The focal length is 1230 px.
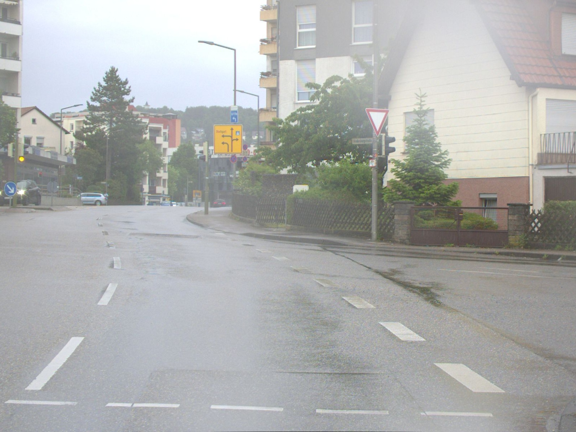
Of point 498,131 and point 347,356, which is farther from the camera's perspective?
point 498,131

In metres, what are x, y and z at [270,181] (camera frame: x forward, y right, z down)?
(55.39, -0.77, -1.53)

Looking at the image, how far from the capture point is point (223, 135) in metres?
63.5

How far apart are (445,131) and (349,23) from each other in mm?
31875

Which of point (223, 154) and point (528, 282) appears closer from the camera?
point (528, 282)

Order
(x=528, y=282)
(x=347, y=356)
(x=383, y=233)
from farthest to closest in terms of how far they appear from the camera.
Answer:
1. (x=383, y=233)
2. (x=528, y=282)
3. (x=347, y=356)

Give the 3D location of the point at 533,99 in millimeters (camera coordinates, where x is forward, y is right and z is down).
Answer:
(33940, 6770, -3203)

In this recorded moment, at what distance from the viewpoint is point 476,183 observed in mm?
36304

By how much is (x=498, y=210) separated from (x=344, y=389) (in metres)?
27.0

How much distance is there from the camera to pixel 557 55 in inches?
1356

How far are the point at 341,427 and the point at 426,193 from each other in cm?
2546

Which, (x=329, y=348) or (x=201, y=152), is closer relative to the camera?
(x=329, y=348)

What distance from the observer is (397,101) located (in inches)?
1584

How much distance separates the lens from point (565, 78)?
3394cm

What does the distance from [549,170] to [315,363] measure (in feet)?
78.7

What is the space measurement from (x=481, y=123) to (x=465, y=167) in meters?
1.47

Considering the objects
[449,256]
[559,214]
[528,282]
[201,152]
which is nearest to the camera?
[528,282]

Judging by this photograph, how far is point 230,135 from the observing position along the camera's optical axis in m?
63.7

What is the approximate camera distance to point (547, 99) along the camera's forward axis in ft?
110

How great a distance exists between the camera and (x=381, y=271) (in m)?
21.7

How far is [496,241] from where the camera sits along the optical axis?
101 feet

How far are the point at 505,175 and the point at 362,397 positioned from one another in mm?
26744

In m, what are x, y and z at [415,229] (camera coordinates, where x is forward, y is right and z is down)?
(32.22, 3.33, 0.34)
